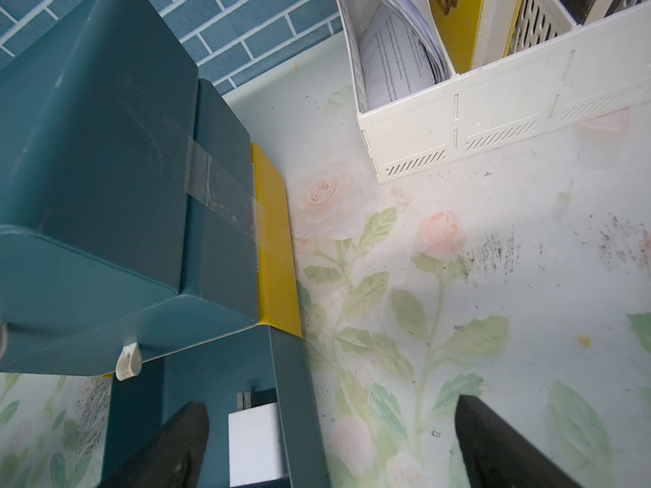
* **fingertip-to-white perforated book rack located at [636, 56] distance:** 33 cm.
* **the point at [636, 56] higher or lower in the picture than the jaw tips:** Higher.
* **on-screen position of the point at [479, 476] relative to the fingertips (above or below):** Below.
